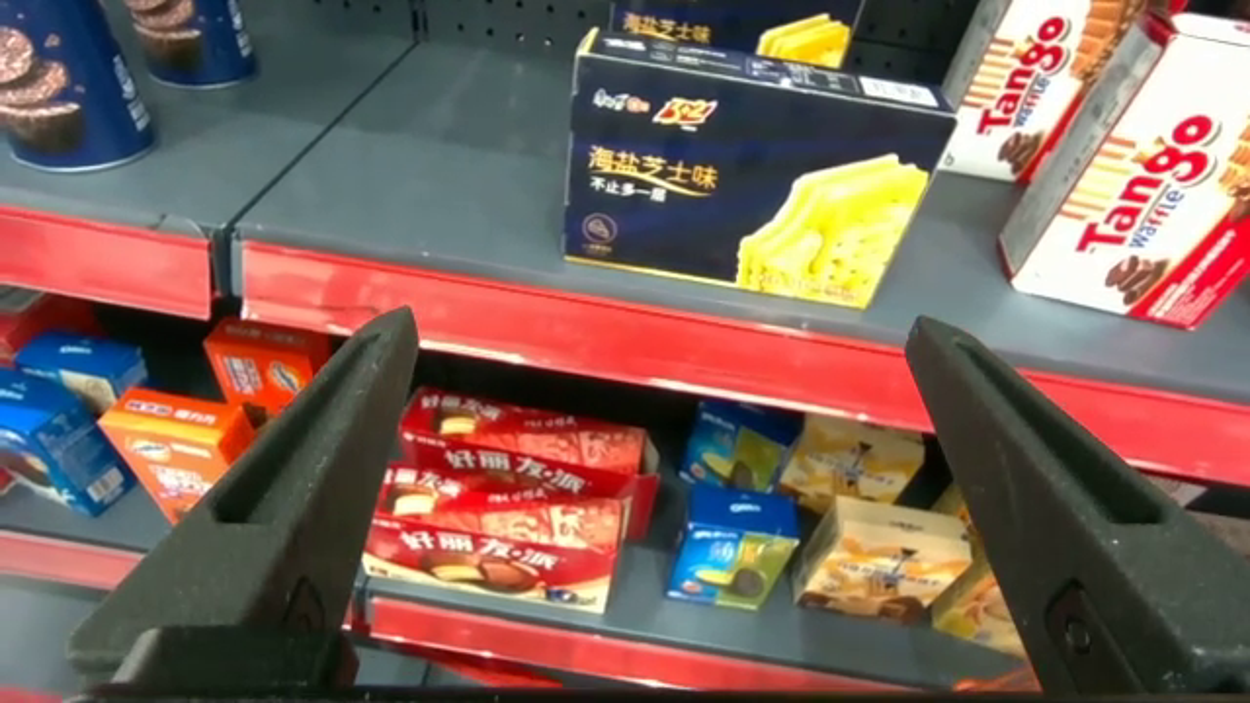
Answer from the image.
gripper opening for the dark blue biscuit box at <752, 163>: 91 mm
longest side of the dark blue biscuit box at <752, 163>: 138 mm
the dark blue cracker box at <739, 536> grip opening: 82 mm
